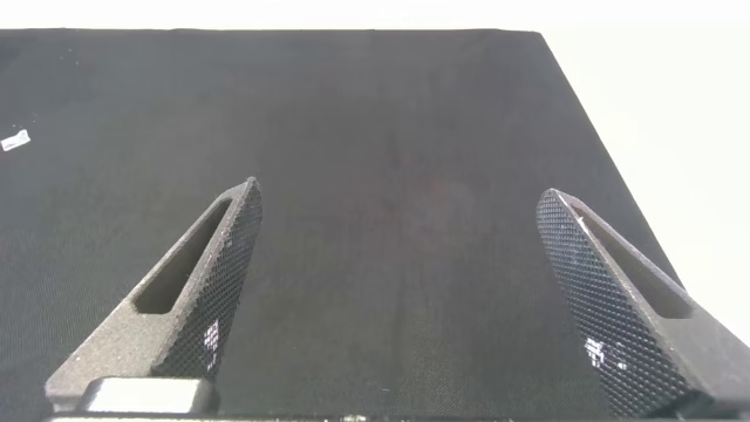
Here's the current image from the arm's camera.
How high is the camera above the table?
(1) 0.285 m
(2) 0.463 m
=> (1) 0.285 m
